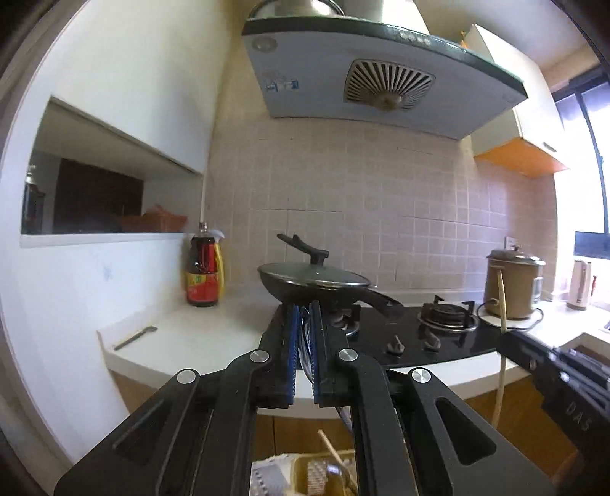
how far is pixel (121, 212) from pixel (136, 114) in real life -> 21.1 in
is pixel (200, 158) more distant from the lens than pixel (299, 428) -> yes
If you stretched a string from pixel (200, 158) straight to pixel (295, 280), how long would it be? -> 26.5 in
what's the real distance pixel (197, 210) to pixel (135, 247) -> 16.5 in
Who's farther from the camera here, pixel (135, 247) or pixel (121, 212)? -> pixel (121, 212)
